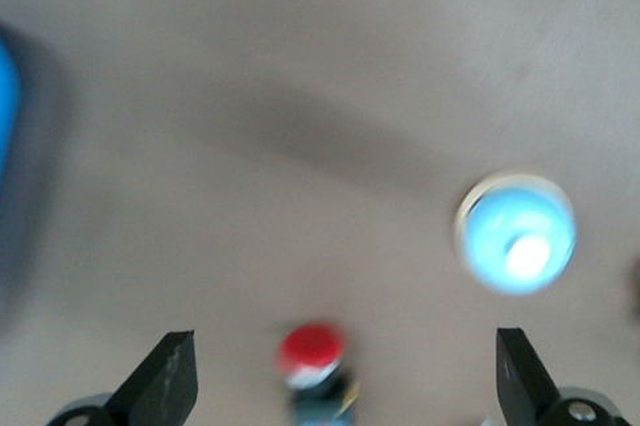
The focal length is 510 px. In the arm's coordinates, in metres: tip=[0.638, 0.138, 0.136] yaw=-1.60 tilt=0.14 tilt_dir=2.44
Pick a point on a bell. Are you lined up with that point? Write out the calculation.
Bell: at (516, 231)
Where the gripper would land: (379, 200)
Offset right in the picture: about 0.074 m
Offset up in the picture: about -0.004 m
Picture right, in the arm's axes = (cos(yaw), sin(yaw)) = (cos(-1.60), sin(-1.60)) = (-0.029, -1.000)
Picture up, in the arm's axes = (-sin(yaw), cos(yaw)) = (1.000, -0.029)
Move = offset right * picture right + offset up * picture up = 0.074 * (-0.029, -1.000) + (-0.004) * (1.000, -0.029) = (-0.006, -0.074) m
Goal = tip + move = (0.638, 0.138) + (-0.006, -0.074) = (0.632, 0.064) m
Distance to move = sqrt((-0.006)^2 + (-0.074)^2) = 0.074 m
Lined up (within 0.02 m)? 0.074 >= 0.02, so no
